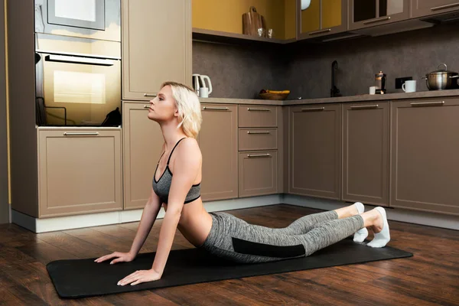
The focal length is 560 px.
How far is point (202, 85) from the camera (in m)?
4.852
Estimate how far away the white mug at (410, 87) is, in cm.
429.7
